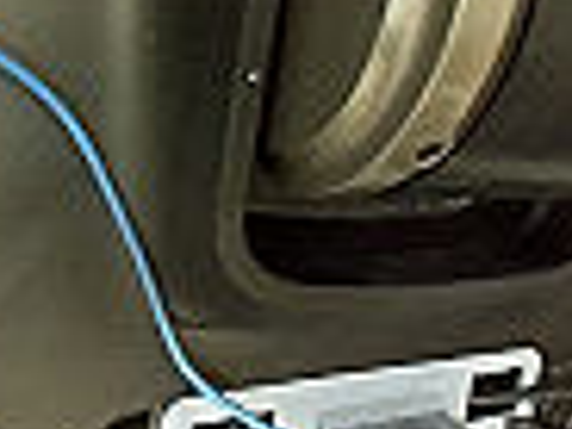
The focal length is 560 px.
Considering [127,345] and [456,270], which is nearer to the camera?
[127,345]

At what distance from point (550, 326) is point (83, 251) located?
26.0cm

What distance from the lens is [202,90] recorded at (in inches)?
7.09

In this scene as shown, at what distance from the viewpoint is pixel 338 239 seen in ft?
0.871

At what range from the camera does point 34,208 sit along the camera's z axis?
178mm

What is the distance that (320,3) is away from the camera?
0.515ft

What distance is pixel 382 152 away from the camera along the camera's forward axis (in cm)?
14.9

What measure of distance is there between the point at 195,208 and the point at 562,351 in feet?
0.821

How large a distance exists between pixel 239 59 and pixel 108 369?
0.406 ft

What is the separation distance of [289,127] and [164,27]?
0.054 meters

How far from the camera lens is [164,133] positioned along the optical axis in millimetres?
187

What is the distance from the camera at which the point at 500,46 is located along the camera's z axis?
135 mm

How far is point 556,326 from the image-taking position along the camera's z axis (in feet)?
1.077

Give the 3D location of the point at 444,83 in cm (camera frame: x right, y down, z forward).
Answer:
(3.7, -3.1, 13.5)

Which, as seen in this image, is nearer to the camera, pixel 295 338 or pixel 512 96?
pixel 512 96

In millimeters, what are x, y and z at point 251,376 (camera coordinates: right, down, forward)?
(-15, 68, 235)

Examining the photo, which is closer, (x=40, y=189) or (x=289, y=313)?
(x=40, y=189)
